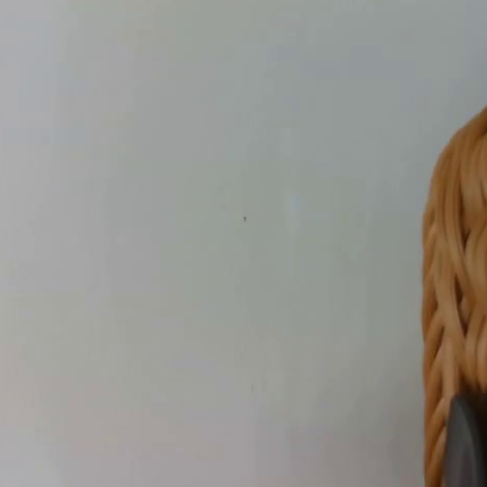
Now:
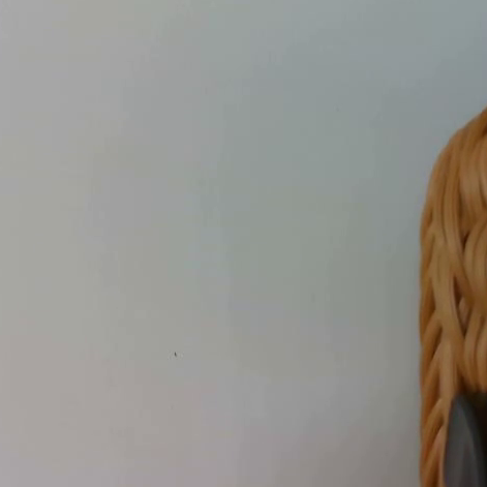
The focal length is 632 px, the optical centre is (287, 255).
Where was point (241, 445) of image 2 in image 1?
[316, 317]
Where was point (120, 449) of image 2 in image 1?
[186, 320]
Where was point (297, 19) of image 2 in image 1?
out of view
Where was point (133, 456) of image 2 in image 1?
[200, 328]
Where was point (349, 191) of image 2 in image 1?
[438, 23]
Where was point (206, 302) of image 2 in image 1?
[271, 161]
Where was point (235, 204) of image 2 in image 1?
[300, 43]
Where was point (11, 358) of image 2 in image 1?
[62, 223]
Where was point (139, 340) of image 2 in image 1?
[198, 204]
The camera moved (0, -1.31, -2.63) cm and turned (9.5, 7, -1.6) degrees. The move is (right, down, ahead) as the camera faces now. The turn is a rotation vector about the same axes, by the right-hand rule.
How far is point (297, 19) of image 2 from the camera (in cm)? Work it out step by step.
Match in image 1: out of view, so can't triangulate
Depth by eye ≈ 24.0 cm
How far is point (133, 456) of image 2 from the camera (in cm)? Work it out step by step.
Match in image 1: (200, 328)
Lens distortion: small
With the camera's turn undone = (200, 328) rotated by (-9.5, -7, 1.6) degrees = (111, 437)
Disparity in x = 111 - 133 = -22 px
Pixels from centre = 111 - 287 = -176 px
Depth = (focal length * move right - pixels from centre * move ahead) / disparity = (632 * 0 - (-176) * (-2.63)) / (-22) = (0 - 462.88) / (-22) = -462.88 / (-22) = 21.0 cm
